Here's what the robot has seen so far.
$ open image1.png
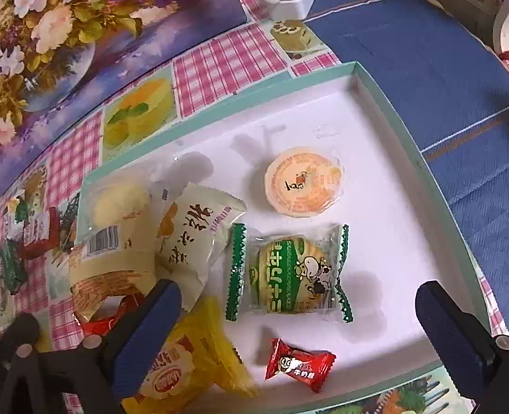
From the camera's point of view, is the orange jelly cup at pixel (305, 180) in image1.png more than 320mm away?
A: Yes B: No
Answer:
B: No
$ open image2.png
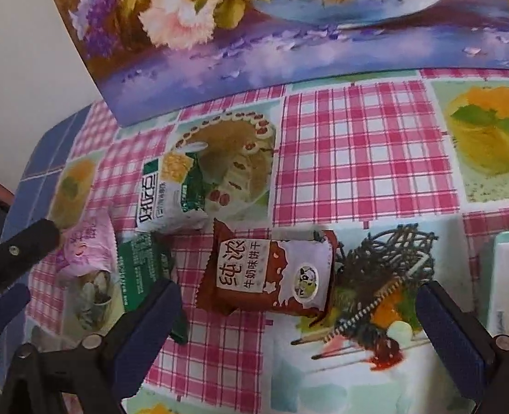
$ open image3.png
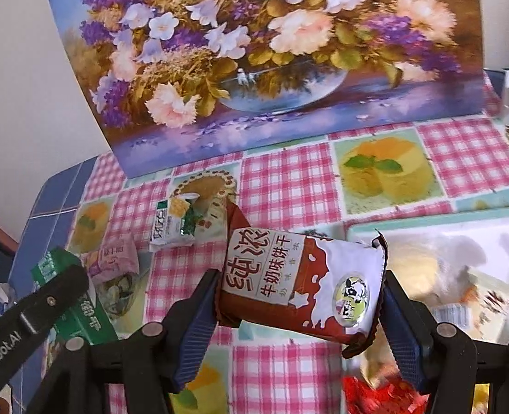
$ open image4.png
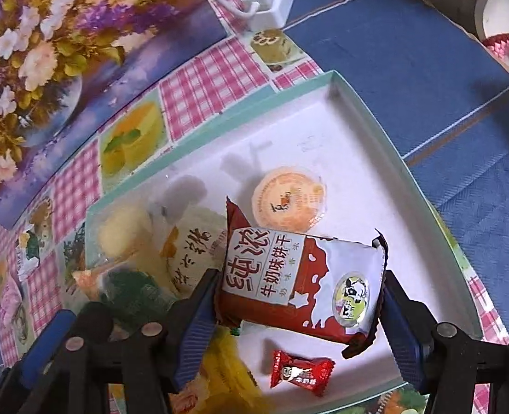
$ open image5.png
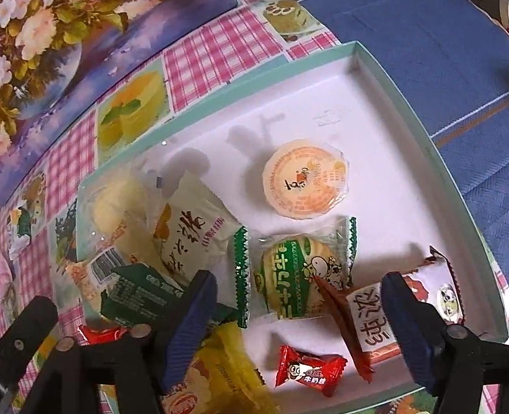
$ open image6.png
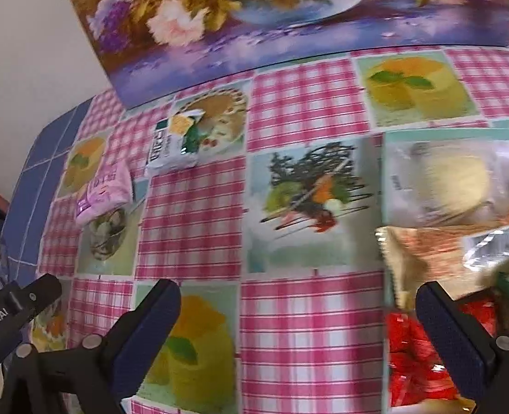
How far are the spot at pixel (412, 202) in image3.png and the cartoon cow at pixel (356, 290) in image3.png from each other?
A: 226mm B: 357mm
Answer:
A: 226mm
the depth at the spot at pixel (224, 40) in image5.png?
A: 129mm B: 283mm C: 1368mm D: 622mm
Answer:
B: 283mm
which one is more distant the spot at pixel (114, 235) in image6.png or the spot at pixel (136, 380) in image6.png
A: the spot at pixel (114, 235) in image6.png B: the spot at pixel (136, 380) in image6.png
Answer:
A: the spot at pixel (114, 235) in image6.png
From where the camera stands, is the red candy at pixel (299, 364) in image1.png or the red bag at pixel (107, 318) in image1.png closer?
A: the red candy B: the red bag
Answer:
A: the red candy
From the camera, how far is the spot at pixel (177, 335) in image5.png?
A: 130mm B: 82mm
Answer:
B: 82mm
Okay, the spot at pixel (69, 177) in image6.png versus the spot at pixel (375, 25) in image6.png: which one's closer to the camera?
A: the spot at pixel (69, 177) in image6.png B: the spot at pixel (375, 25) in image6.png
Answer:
B: the spot at pixel (375, 25) in image6.png
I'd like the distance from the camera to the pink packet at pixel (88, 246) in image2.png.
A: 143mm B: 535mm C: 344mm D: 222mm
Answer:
D: 222mm
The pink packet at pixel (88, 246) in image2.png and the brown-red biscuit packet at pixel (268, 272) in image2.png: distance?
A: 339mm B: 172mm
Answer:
B: 172mm
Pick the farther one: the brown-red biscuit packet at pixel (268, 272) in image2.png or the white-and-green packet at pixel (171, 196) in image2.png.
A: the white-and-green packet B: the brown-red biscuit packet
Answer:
A: the white-and-green packet
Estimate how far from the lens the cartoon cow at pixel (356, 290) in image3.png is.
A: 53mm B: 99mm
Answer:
B: 99mm
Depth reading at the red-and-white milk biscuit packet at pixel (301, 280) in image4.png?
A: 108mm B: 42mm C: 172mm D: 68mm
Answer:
A: 108mm
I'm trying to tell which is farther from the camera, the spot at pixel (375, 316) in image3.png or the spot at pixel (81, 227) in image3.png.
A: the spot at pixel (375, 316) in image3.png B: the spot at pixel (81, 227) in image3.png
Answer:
B: the spot at pixel (81, 227) in image3.png
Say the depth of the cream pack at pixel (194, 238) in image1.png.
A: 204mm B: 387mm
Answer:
A: 204mm
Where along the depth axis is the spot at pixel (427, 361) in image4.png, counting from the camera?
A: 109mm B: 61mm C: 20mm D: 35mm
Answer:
B: 61mm
